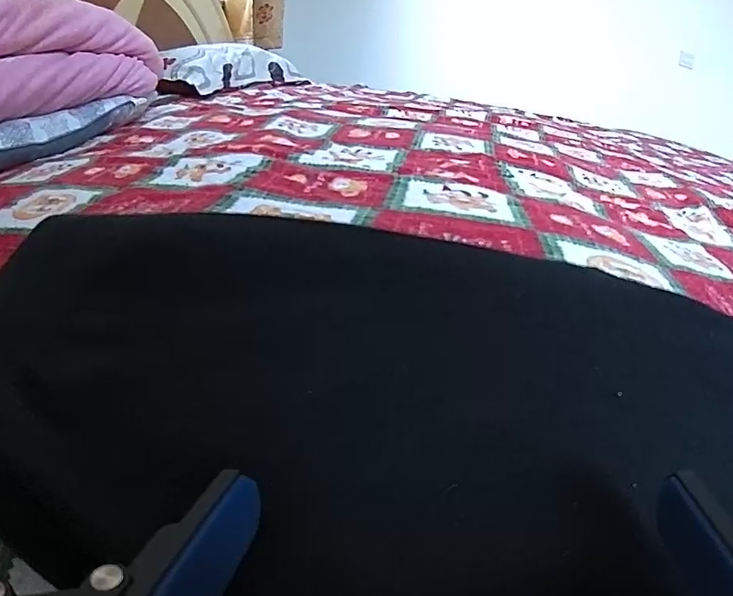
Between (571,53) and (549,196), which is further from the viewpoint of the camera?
(571,53)

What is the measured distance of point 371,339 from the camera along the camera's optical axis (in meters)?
0.15

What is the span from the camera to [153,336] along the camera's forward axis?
14.4cm

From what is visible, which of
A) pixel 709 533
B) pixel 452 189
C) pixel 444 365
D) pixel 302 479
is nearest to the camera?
pixel 709 533

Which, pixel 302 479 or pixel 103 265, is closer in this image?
pixel 302 479

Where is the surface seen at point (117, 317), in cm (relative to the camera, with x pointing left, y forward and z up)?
(8.7, 15.0, -0.5)

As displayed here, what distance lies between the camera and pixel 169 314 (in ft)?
0.50

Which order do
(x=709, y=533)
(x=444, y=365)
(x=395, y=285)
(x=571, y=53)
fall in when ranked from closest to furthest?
(x=709, y=533) < (x=444, y=365) < (x=395, y=285) < (x=571, y=53)

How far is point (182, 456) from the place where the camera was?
110 millimetres

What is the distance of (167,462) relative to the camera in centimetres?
10.9

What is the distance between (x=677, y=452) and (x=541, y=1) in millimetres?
2402

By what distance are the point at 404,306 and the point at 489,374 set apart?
37 mm

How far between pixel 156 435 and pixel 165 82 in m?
0.99

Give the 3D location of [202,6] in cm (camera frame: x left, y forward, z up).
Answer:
(56.8, 128.1, 93.3)

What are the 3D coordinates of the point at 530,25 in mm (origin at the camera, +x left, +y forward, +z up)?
(-718, 1945, 1333)

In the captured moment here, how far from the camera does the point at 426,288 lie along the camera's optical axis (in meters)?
0.16

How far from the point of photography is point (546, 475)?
111mm

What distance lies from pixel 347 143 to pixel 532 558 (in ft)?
1.54

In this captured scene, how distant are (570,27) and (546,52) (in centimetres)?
19.0

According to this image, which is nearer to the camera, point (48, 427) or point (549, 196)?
point (48, 427)

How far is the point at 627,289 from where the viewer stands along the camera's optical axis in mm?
174

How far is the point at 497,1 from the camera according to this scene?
191.7 centimetres

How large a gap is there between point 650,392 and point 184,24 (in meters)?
1.55
